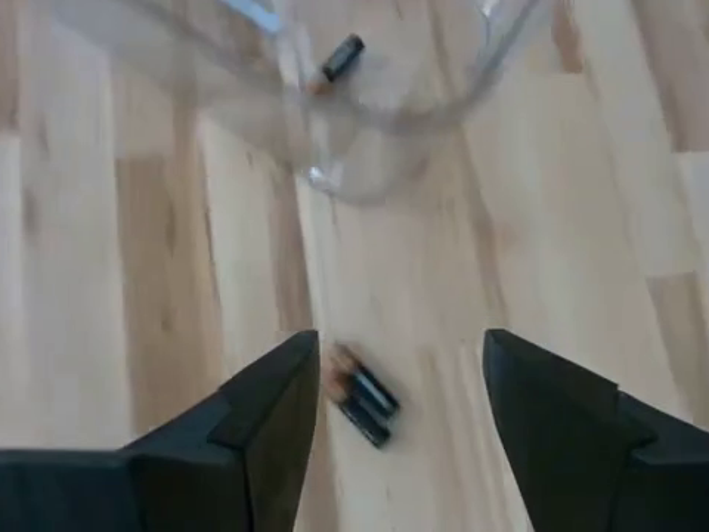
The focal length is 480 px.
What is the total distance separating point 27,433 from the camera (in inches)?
8.43

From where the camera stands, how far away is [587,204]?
0.866ft

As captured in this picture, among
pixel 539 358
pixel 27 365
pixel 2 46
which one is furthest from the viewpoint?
pixel 2 46

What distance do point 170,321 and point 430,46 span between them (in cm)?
20.6

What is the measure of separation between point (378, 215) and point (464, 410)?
108mm

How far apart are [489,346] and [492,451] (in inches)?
6.16

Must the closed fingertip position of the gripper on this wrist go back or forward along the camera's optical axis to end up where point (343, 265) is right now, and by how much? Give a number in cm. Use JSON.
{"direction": "forward", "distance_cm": 13.5}

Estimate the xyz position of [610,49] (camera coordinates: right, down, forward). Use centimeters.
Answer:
(15.6, -13.1, 28.6)

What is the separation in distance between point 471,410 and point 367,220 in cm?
10.9

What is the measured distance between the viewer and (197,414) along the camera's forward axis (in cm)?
6.6

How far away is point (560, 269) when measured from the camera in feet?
0.837

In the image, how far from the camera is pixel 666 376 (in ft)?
0.823

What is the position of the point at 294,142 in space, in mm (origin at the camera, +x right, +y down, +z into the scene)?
(-31, -65, 254)

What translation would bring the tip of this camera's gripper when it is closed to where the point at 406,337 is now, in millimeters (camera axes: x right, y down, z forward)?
(14, 16, 131)

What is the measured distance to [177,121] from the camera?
25.0 cm

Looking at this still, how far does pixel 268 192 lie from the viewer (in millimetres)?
247

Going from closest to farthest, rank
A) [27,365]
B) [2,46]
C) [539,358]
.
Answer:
[539,358] < [27,365] < [2,46]

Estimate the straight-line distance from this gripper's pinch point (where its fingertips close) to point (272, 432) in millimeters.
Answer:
49

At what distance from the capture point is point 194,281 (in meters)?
0.234

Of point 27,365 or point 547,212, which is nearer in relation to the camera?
point 27,365

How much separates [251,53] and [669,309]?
269mm

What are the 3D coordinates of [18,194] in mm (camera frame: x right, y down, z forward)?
(-163, -35, 234)

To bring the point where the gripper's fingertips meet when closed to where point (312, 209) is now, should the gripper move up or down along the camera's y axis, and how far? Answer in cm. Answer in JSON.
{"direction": "up", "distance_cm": 4.9}

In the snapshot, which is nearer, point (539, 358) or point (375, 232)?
point (539, 358)

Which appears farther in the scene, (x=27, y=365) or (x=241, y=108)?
(x=241, y=108)

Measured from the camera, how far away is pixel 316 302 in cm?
23.9

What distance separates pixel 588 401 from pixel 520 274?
19.1 centimetres
